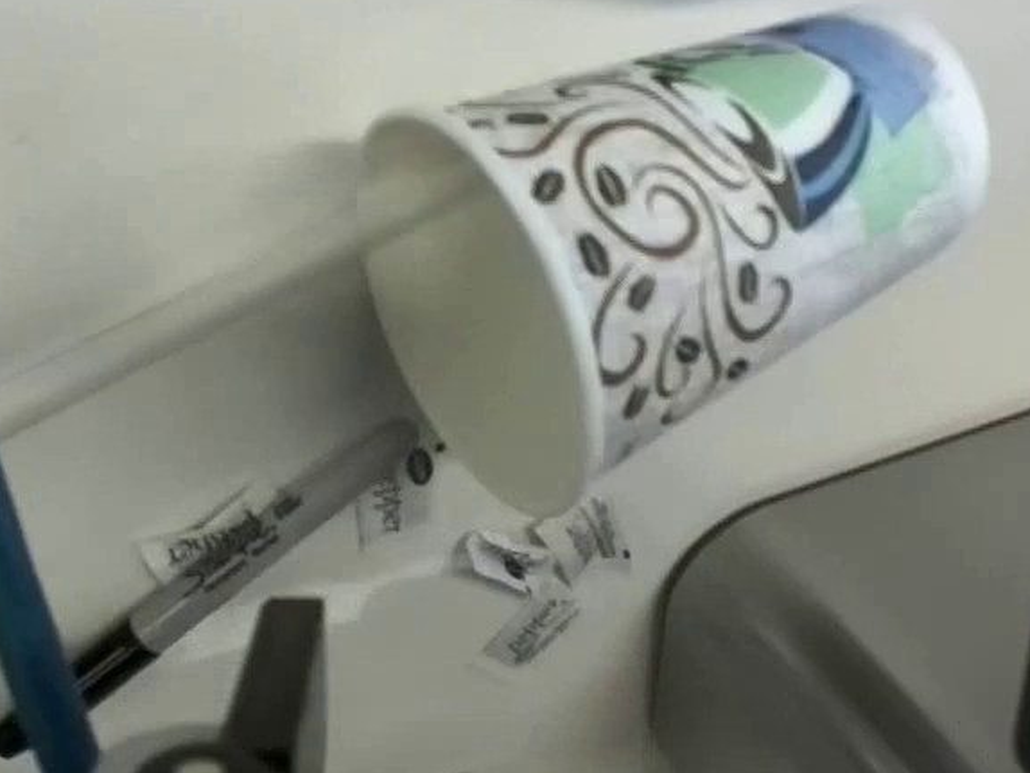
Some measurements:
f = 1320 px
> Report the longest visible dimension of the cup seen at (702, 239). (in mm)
roughly 130 millimetres
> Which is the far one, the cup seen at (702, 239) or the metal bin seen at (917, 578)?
the metal bin
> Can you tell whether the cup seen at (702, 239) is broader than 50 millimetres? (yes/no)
yes
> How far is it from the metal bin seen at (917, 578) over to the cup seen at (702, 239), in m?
roughly 0.185 metres
